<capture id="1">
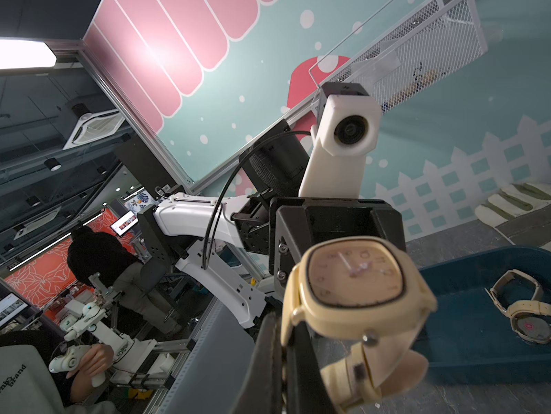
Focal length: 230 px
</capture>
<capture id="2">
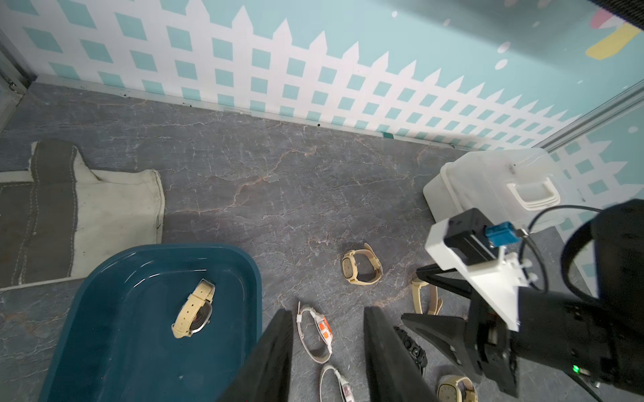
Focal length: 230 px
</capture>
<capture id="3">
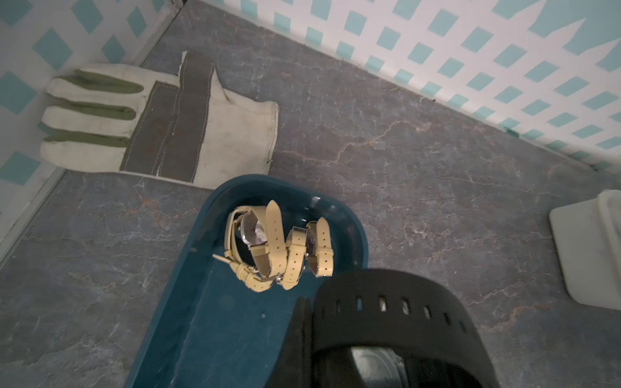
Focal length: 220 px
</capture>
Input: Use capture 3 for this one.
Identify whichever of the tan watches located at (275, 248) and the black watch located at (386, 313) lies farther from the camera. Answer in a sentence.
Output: The tan watches are farther.
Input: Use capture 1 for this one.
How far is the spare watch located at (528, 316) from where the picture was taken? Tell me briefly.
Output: About 322 mm from the camera.
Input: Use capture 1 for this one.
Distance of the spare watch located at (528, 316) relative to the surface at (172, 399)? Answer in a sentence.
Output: It's about 857 mm.
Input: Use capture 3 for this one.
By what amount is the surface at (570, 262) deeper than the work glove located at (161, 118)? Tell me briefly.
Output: Something like 67 mm.
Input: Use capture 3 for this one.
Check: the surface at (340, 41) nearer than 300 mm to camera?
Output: no
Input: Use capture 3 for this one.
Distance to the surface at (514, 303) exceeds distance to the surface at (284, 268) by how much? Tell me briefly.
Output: 116 mm, approximately.
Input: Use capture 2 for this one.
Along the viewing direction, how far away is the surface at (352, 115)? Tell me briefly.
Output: 515 mm from the camera.
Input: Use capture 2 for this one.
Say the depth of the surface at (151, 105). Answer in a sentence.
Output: It's 379 mm away.
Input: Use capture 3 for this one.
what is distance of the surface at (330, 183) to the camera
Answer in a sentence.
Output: The surface at (330, 183) sits about 304 mm away.
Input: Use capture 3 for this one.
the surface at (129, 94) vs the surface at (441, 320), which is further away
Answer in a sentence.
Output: The surface at (129, 94) is more distant.
